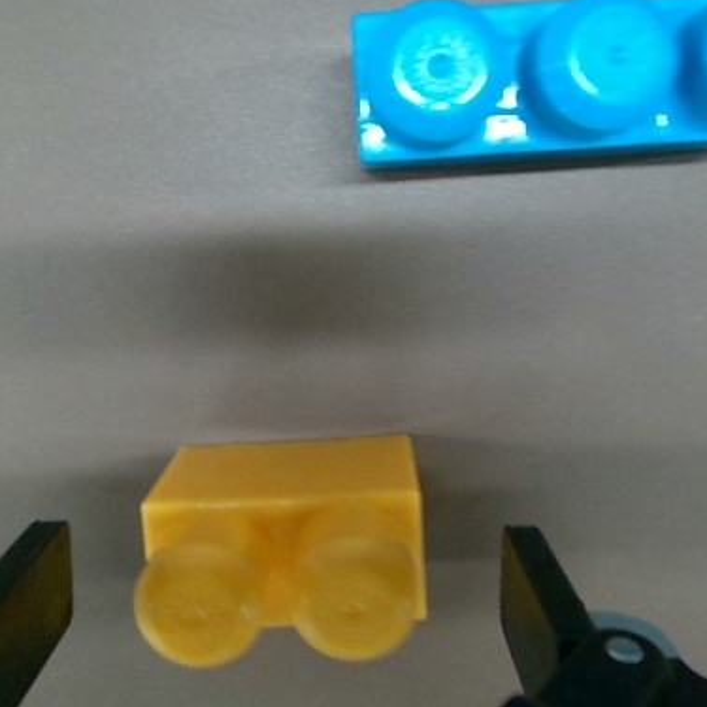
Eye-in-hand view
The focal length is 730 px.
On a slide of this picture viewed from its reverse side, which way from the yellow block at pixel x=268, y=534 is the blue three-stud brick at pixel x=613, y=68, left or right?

Left.

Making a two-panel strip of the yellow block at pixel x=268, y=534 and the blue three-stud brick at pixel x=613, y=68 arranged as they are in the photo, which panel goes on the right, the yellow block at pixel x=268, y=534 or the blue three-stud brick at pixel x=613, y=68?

The blue three-stud brick.

